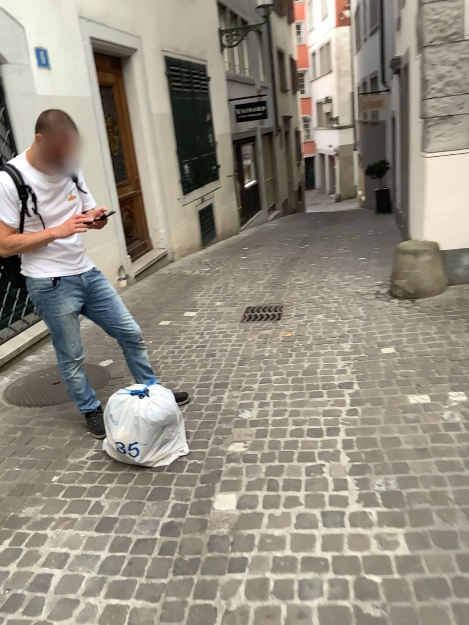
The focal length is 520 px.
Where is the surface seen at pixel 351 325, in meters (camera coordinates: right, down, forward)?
(0.93, 0.11, 4.16)

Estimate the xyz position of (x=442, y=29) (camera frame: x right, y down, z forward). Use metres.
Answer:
(1.70, -2.32, 4.27)

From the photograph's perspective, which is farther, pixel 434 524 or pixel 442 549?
pixel 434 524

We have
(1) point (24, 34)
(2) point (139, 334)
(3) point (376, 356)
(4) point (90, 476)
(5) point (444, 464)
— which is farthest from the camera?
(1) point (24, 34)

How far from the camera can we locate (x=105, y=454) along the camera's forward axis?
2703mm

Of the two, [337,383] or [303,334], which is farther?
[303,334]

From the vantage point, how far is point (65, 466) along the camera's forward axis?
2656 mm

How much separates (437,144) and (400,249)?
3.05 feet

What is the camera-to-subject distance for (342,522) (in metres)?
2.04

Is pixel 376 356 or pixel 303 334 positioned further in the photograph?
pixel 303 334

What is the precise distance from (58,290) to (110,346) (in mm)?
1682

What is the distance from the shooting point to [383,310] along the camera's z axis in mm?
4387

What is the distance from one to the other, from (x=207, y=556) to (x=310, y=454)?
762mm

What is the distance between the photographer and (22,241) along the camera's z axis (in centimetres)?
248

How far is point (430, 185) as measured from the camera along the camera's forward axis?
449cm

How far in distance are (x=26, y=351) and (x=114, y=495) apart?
7.48ft

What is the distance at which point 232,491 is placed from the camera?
233 centimetres

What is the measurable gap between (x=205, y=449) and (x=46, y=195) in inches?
59.0

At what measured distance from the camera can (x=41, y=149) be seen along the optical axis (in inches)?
93.3

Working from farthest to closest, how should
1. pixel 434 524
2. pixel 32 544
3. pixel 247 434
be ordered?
pixel 247 434, pixel 32 544, pixel 434 524

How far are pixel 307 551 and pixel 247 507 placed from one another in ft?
1.20

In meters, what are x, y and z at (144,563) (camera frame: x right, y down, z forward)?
(-0.35, 0.96, 1.97)

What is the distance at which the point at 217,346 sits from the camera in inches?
161
